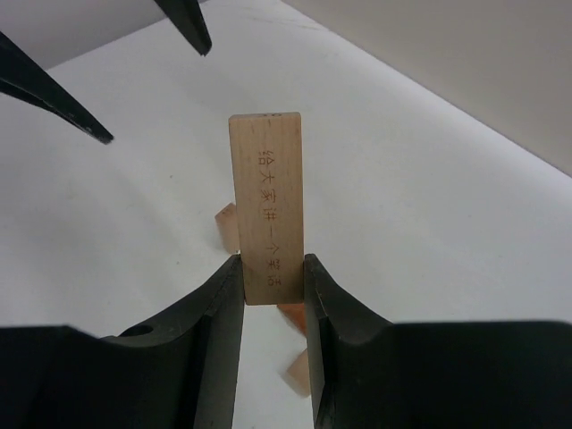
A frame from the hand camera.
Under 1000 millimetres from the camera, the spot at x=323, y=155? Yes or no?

Yes.

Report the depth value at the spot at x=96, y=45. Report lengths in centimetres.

70.7 centimetres.

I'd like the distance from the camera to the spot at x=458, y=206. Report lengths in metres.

0.459 metres.

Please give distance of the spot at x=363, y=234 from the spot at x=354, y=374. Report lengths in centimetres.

39.8 centimetres.

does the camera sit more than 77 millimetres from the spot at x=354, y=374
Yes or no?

No.

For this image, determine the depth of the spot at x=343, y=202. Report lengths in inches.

18.2 inches.

